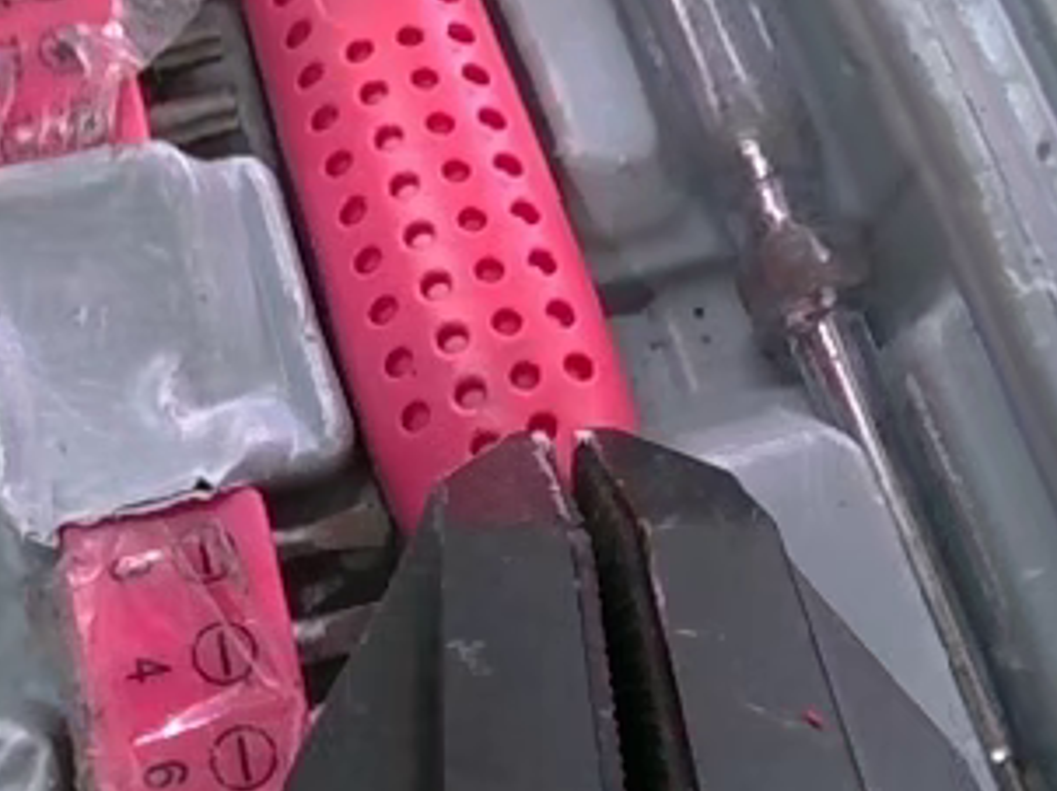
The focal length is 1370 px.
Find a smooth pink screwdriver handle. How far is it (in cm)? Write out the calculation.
Pixel: (463, 306)
Endpoints: (274, 112), (496, 35)
Size in pixels = √((496 - 274)² + (112 - 35)²) = 235 px
Physical size ≈ 2.0 cm
Distance from the camera = focal length · physical size / size in pixels = 1370 · 2.0 / 235 = 11.7 cm
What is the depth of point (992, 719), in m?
0.10
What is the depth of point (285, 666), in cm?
10.0
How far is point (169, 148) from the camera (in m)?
0.11
